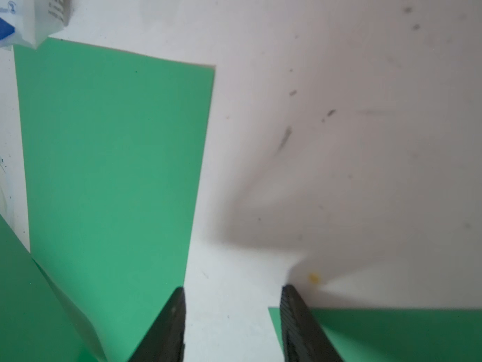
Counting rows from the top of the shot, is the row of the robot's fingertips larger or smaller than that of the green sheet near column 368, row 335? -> Smaller
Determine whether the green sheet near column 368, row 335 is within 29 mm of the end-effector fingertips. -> Nope
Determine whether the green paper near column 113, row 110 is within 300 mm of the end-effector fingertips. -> Yep
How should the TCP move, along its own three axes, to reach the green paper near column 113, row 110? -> Left: 74 mm; up: 51 mm; forward: 77 mm
